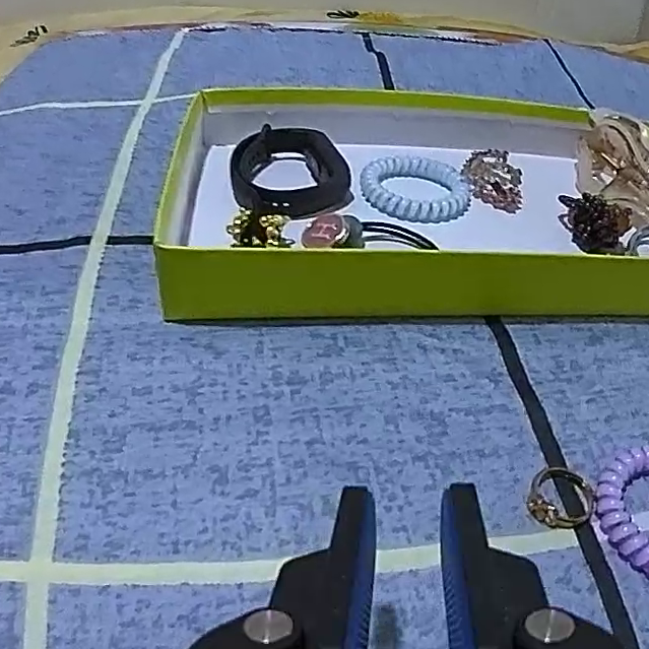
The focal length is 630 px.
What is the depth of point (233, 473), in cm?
17.9
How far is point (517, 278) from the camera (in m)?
0.233
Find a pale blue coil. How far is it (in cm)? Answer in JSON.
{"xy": [404, 165], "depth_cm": 31.3}
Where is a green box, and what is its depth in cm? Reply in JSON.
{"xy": [223, 279], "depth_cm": 21.1}
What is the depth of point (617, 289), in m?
0.246
